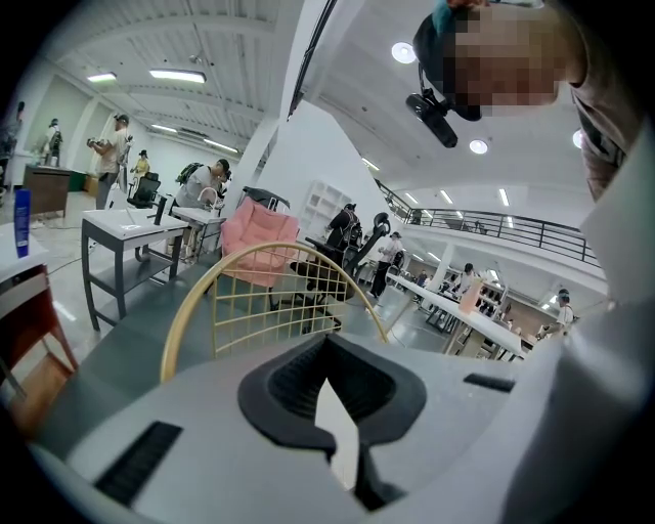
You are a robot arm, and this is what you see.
> Which is further into the scene, the surface at (241, 194) or the surface at (342, 186)? Answer in a sentence.
Of the pair the surface at (241, 194) and the surface at (342, 186), the one farther out is the surface at (342, 186).
> what is distance between the surface at (322, 205) and the surface at (321, 246)
No need to be exact. Answer in a sentence.
The straight-line distance between the surface at (322, 205) and the surface at (321, 246) is 8 ft.
> camera to the surface at (322, 205) distance pls
No need to be exact. Answer in a sentence.
The distance from the camera to the surface at (322, 205) is 11 ft.
> Can you tell how far the surface at (321, 246) is from the camera? No need to be exact. Answer in a sentence.
From the viewpoint of this photo, the surface at (321, 246) is 4 ft away.
